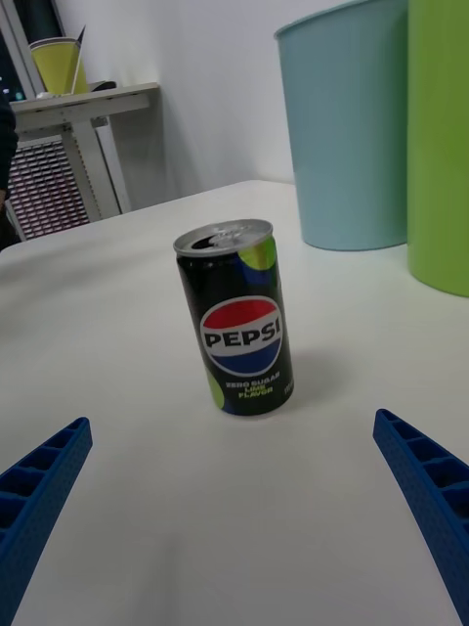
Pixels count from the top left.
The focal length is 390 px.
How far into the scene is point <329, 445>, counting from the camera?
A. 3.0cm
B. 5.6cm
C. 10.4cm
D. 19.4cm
D

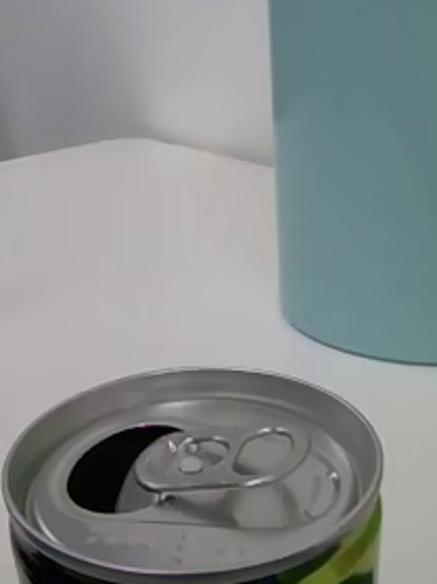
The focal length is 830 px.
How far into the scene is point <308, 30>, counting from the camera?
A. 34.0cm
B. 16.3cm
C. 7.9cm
A

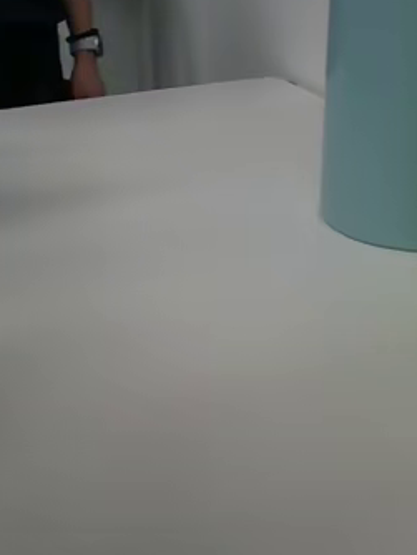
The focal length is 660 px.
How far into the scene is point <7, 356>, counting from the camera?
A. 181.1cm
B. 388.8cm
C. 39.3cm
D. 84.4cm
C

